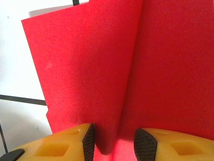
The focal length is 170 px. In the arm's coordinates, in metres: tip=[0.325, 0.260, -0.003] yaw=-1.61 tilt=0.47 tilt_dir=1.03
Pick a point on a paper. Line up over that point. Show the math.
Paper: pixel (86, 62)
Going straight down, the gripper lands at: (120, 131)
Offset right in the image ≈ -0.012 m
Offset up in the image ≈ 0.040 m
Image right, in the arm's axes = (cos(yaw), sin(yaw)) = (cos(-1.61), sin(-1.61)) = (-0.039, -0.999)
Image up, in the arm's axes = (-sin(yaw), cos(yaw)) = (0.999, -0.039)
Move = offset right · image right + offset up · image up = -0.012 · (-0.039, -0.999) + 0.040 · (0.999, -0.039) = (0.040, 0.010) m
Target = tip + move = (0.325, 0.260) + (0.040, 0.010) = (0.365, 0.270) m
Distance to move = √(0.040² + 0.010²) = 0.041 m
Lined up before the move (within 0.02 m)? 0.041 ≥ 0.02, so no
